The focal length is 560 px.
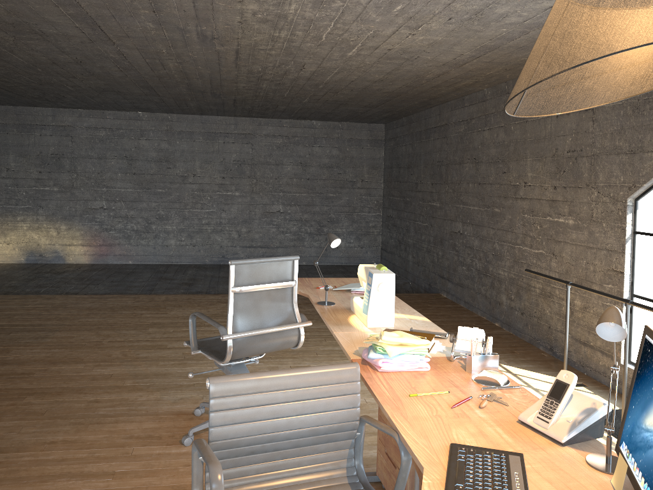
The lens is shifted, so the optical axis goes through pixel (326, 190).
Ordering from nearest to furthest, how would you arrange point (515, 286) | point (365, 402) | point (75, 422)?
point (75, 422), point (365, 402), point (515, 286)

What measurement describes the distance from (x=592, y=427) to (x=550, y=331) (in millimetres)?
3540

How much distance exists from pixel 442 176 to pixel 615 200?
339cm

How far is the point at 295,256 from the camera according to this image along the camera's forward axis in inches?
125

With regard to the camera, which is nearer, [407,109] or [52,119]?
[407,109]

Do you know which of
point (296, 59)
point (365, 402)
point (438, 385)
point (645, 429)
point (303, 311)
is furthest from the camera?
point (303, 311)

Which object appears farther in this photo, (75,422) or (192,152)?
(192,152)

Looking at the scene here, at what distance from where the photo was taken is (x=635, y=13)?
0.97m

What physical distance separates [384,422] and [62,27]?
3556mm

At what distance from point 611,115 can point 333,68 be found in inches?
96.7

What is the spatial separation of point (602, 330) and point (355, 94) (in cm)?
576

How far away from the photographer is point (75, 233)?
9.48 metres

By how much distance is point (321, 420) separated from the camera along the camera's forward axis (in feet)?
5.70

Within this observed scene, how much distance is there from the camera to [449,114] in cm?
726

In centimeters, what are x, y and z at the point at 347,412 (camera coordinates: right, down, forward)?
(7, 70, 177)

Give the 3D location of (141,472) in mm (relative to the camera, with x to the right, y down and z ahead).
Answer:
(-895, 1368, 2730)

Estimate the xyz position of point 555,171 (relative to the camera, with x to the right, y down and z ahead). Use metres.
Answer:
(1.98, -0.16, 4.87)

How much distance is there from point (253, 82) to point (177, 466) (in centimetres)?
435

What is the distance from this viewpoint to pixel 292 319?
317 cm

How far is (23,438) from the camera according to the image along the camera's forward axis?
120 inches

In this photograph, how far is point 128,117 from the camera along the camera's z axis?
958 centimetres

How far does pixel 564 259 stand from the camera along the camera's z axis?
4.69 metres

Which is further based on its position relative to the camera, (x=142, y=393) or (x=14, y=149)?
(x=14, y=149)
